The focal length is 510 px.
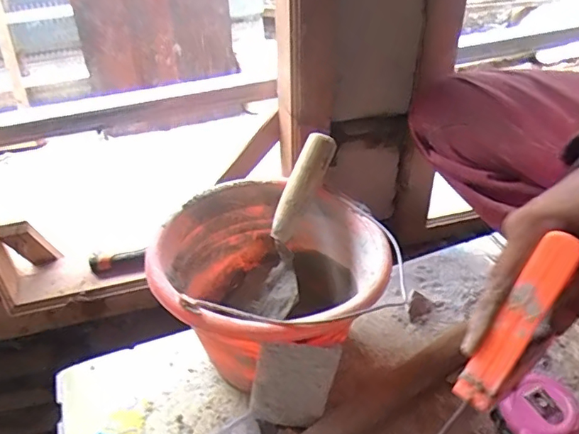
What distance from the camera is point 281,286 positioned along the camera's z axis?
60.9 centimetres

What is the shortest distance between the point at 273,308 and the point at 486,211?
278 mm

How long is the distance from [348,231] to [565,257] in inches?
12.02

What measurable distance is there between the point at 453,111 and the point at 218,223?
307 millimetres

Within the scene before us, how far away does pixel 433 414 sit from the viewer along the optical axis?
546 mm

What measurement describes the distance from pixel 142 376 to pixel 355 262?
280 millimetres

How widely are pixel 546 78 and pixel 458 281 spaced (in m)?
0.286

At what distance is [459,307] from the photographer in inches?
26.07

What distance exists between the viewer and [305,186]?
581mm

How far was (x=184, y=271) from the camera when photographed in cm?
58.5

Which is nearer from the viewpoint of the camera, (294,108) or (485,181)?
(485,181)

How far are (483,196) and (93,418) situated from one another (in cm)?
49.6

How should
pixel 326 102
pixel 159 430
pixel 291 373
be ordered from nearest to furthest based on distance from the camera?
pixel 291 373 → pixel 159 430 → pixel 326 102

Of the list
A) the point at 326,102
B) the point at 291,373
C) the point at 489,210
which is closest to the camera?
the point at 291,373

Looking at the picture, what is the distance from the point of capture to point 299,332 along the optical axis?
43.7 cm

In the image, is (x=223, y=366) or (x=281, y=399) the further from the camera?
(x=223, y=366)

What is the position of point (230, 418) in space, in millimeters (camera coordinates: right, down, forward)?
(-64, 217, 552)

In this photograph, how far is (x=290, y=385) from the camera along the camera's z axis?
48.9 centimetres

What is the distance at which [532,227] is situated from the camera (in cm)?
31.5

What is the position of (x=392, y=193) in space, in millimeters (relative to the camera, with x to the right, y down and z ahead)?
(166, -39, 827)

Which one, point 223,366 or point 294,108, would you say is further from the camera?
point 294,108

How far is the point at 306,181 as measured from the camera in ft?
1.903

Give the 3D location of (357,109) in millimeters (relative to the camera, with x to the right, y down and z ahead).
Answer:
(94, -148, 702)
